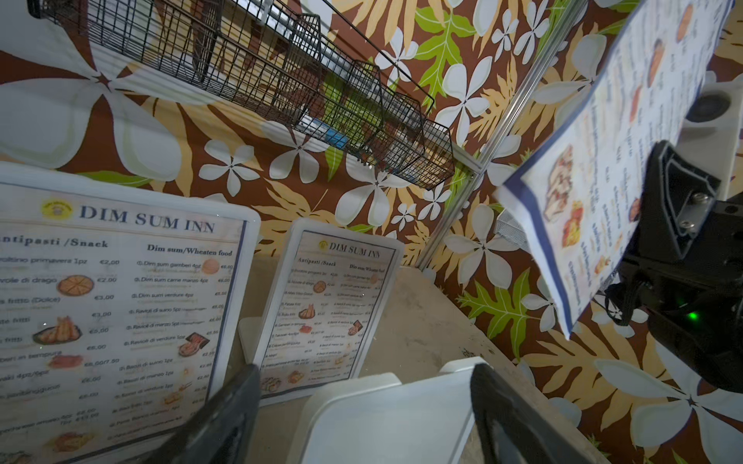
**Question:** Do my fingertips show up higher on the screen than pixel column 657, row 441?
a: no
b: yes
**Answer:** b

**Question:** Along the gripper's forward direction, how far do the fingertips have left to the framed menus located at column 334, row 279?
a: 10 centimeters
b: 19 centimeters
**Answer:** b

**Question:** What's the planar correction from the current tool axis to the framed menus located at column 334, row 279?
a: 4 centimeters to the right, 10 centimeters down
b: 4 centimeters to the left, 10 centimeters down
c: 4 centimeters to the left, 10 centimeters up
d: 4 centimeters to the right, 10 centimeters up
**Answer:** b

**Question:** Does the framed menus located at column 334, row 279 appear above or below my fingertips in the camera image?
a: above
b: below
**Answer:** a

